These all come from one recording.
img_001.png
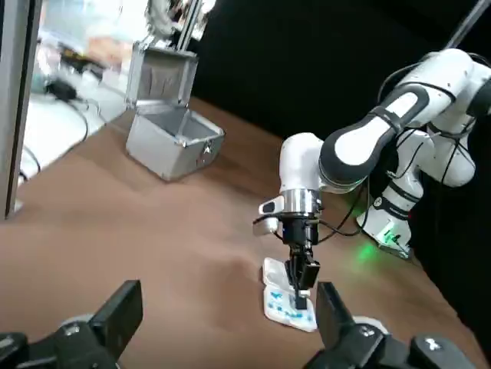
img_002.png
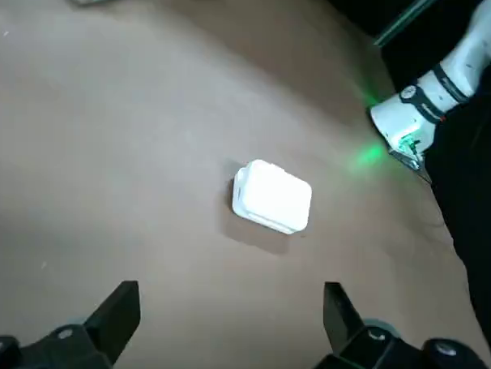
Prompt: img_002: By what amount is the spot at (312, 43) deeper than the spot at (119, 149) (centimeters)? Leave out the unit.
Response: 54.4

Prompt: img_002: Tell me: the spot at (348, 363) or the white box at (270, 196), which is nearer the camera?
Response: spot at (348, 363)

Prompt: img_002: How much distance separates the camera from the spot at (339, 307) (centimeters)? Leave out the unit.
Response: 11.5

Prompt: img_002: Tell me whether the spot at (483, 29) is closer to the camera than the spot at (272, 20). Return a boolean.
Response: True

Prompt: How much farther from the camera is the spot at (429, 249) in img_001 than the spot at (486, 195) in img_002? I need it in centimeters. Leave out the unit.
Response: 28.7

